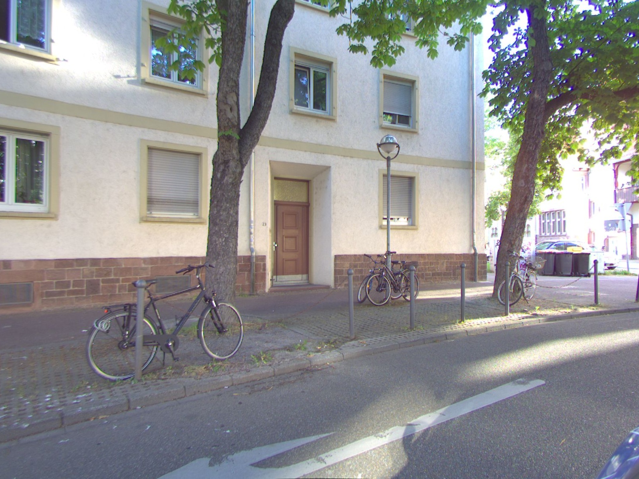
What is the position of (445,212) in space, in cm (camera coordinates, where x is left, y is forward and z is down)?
(-421, 1313, -85)

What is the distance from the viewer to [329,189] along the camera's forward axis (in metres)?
11.5

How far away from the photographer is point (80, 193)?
822 cm

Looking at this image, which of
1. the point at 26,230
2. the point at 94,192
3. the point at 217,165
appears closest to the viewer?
the point at 217,165

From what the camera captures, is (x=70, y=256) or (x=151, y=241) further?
(x=151, y=241)

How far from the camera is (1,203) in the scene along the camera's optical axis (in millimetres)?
7588

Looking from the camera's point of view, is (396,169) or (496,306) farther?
(396,169)

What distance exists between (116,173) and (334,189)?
559cm

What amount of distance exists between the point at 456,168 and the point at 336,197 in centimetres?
462

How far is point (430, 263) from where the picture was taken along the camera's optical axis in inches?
504

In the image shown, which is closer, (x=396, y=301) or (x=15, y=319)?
(x=15, y=319)

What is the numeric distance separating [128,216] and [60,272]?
1.66 metres

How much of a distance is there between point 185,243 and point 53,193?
274 cm

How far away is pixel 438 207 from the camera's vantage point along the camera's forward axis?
1302cm

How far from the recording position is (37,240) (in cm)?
778

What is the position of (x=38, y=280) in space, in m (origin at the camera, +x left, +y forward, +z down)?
(5.41, 7.72, 0.76)

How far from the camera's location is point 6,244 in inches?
294

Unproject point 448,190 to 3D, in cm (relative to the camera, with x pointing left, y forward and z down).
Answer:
(-431, 1316, -158)

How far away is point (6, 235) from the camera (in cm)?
749

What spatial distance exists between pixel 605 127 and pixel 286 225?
1017 cm

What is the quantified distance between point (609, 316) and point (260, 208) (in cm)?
808

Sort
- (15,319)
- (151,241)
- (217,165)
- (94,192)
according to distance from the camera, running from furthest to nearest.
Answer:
(151,241), (94,192), (15,319), (217,165)

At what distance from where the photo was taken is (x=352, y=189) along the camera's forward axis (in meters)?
11.8
